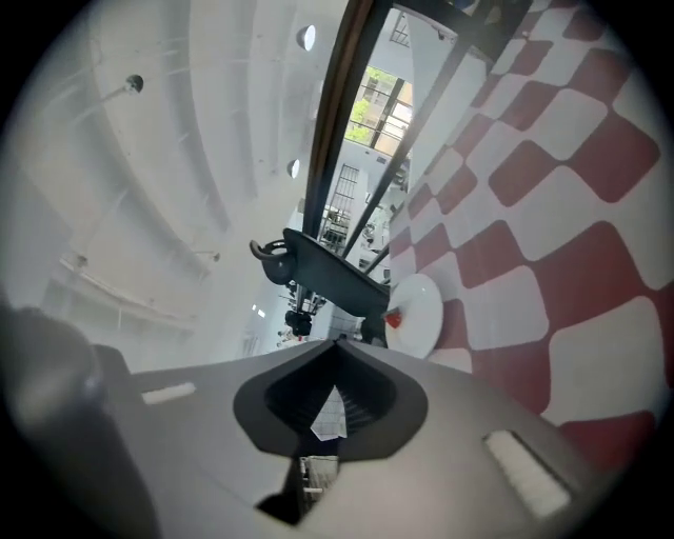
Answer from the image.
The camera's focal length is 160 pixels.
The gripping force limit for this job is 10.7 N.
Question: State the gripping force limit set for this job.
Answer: The gripping force limit is 10.7 N.

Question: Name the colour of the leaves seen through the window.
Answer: The leaves are green.

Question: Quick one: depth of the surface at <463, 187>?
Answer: 0.22 m.

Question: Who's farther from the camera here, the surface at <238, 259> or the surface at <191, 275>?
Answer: The surface at <238, 259>.

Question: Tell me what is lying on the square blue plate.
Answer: The plate is actually round and white, and a small red item is on it.

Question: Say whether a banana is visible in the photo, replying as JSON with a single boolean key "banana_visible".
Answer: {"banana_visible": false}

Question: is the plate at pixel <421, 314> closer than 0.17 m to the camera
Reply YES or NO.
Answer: NO.

